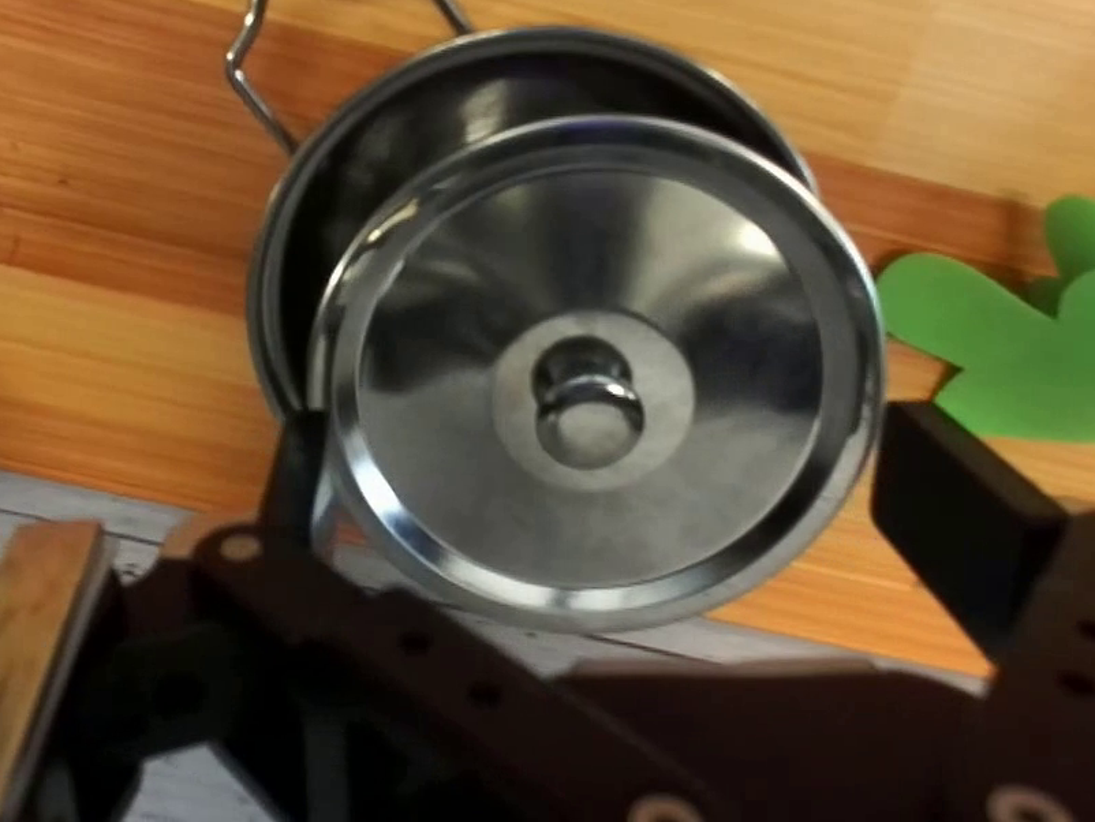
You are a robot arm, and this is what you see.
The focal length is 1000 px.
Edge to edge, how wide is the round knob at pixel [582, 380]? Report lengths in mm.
15 mm
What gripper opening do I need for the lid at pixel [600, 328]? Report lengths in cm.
9.1 cm
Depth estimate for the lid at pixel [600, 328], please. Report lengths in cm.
15.5 cm
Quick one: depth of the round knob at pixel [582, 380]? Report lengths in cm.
15.2 cm
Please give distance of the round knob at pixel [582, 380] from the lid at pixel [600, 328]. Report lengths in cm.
0.9 cm
